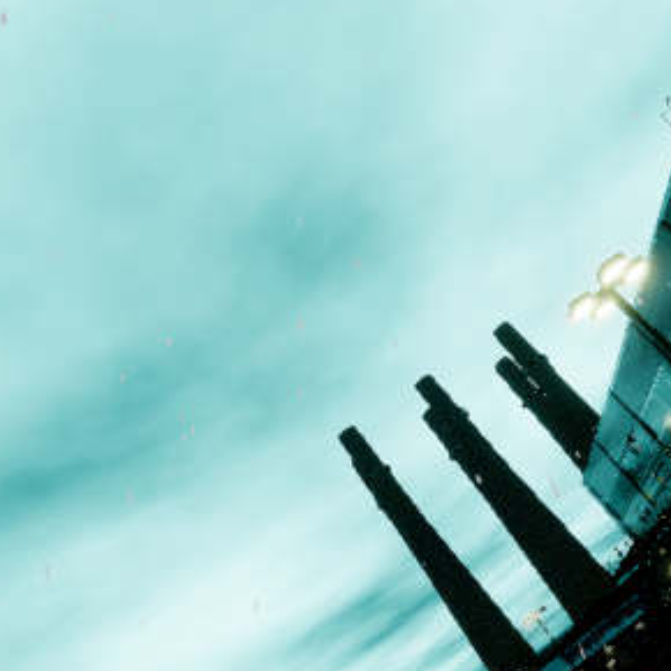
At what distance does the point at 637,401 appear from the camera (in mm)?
41178

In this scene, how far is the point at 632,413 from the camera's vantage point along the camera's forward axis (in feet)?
139

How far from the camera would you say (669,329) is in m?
34.0

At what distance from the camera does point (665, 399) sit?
38.3m
